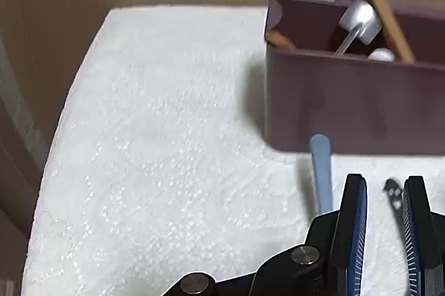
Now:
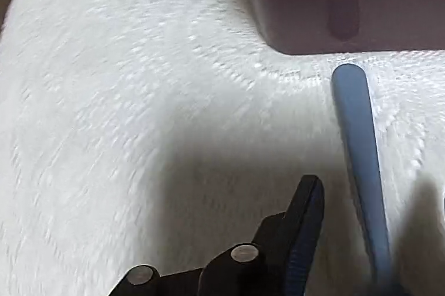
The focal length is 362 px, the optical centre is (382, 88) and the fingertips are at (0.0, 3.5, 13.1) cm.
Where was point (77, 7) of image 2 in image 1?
[138, 101]
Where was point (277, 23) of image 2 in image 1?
[277, 132]
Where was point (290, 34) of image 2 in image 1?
[280, 140]
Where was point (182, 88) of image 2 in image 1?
[216, 162]
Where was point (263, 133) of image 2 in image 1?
[264, 189]
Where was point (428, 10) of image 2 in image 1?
[359, 134]
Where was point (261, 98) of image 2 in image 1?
[263, 172]
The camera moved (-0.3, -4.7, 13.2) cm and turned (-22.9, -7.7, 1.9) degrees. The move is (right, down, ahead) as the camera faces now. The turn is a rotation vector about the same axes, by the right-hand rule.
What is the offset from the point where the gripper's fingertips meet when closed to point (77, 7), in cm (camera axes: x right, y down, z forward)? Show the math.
Match in image 1: (138, 101)
Lens distortion: too large to triangulate
Estimated depth ≈ 15.7 cm
Right of the camera ≈ -18.5 cm
Down from the camera ≈ -4.9 cm
Offset = (right, down, depth) - fingertips = (-18.5, -4.9, 15.7) - (0.0, 3.5, 13.1) = (-18.5, -8.4, 2.6) cm
Between the fingers? no
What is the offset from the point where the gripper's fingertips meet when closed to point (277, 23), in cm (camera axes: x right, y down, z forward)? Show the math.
Match in image 1: (277, 132)
Lens distortion: small
Without the rotation = (277, 132) rotated by (22.9, 7.7, -1.9) degrees = (325, -12)
Parallax in x = 325 - 277 = 48 px
Pixels from centre = 325 - 382 = -57 px
Depth = (focal length × move right - pixels from centre × move ahead) / parallax = (362 × (-0.3) - (-57) × 13.2) / 48 = (-108.6 - (-752.4)) / 48 = 643.8 / 48 = 13.4 cm
Right of the camera = (x - centre x) × depth / focal length = (277 - 382) × 13.4 / 362 = -3.9 cm
Down from the camera = (y - centre y) × depth / focal length = (23 - 88) × 13.4 / 362 = -2.4 cm
Offset = (right, down, depth) - fingertips = (-3.9, -2.4, 13.4) - (0.0, 3.5, 13.1) = (-3.9, -5.9, 0.3) cm
Between the fingers? no
